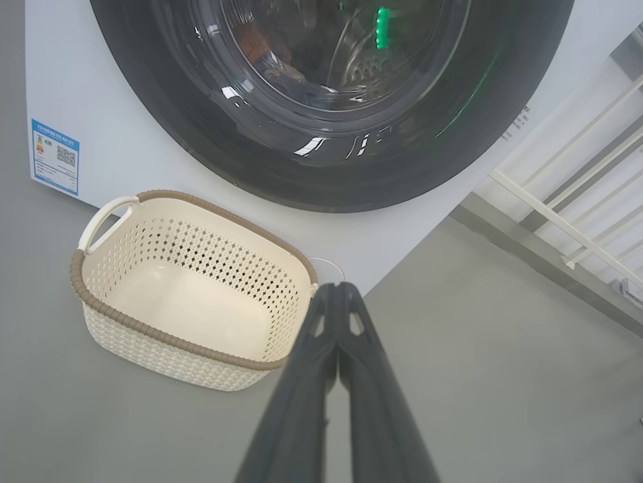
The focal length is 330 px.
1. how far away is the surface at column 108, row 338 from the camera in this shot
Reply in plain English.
About 15.5 inches.
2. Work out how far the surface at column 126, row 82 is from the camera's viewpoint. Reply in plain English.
About 15.4 inches from the camera.
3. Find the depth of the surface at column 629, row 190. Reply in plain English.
Approximately 49.9 inches.
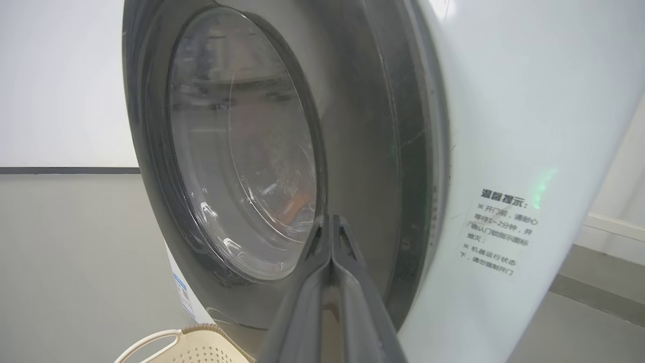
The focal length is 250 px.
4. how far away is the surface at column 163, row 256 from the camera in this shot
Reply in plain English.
About 30.4 inches.
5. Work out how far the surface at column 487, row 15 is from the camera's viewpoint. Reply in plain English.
About 3.7 inches from the camera.
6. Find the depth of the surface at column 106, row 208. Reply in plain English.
Approximately 39.4 inches.
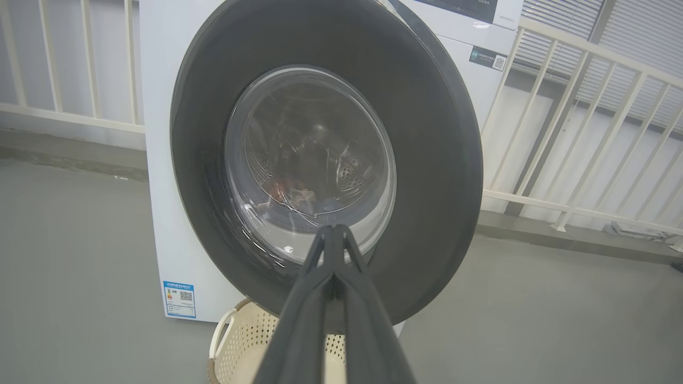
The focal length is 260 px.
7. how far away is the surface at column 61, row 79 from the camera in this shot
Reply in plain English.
About 40.0 inches.
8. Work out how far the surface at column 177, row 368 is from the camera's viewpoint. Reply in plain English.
About 19.9 inches from the camera.
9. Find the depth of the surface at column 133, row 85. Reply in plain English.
Approximately 41.1 inches.
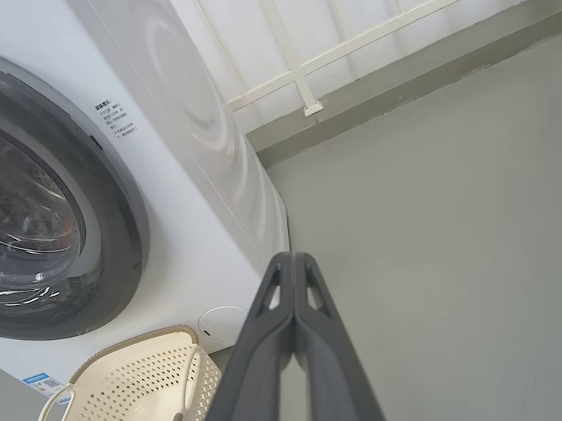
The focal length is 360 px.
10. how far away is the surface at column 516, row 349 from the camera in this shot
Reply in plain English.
About 17.7 inches.
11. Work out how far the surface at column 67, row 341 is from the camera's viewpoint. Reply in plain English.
About 24.8 inches from the camera.
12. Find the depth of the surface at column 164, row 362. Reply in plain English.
Approximately 25.1 inches.
